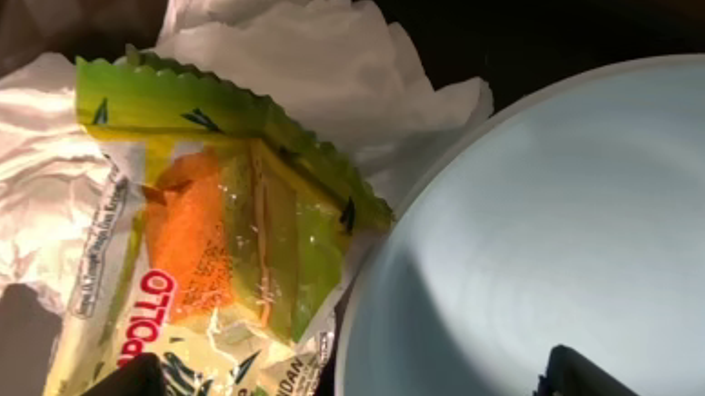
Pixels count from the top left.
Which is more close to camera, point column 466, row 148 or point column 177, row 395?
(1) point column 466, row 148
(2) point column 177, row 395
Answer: 1
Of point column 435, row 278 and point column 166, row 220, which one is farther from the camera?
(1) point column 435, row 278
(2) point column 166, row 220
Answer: 1
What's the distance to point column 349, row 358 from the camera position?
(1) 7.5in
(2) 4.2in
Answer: 2
